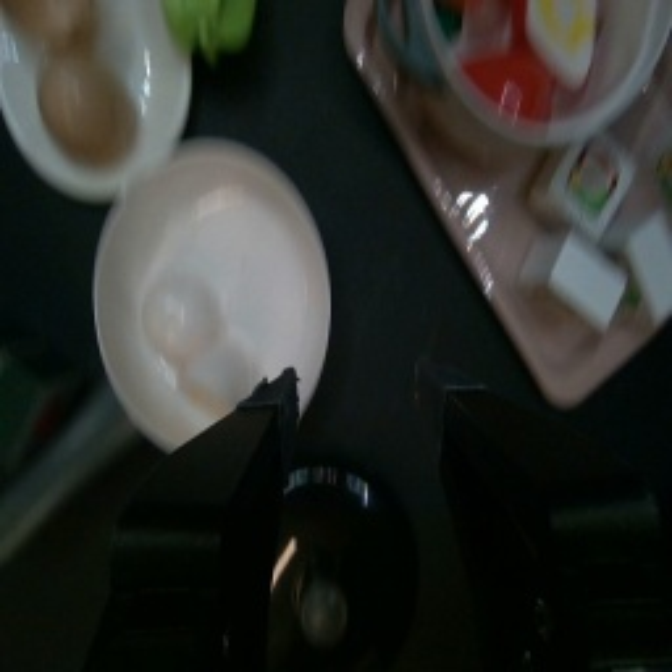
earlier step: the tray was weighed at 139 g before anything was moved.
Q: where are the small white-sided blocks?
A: on the pink tray
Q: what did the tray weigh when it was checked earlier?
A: it weighed 139 g.
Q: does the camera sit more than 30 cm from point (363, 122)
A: no
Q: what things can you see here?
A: bowls, egg-like objects, a pink tray, small blocks, something green, a dark round object
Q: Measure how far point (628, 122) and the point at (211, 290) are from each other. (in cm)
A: 25.6
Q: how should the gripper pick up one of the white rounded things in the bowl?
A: close the fingers slowly around its sides and grip it lightly, since it may be fragile or slippery.
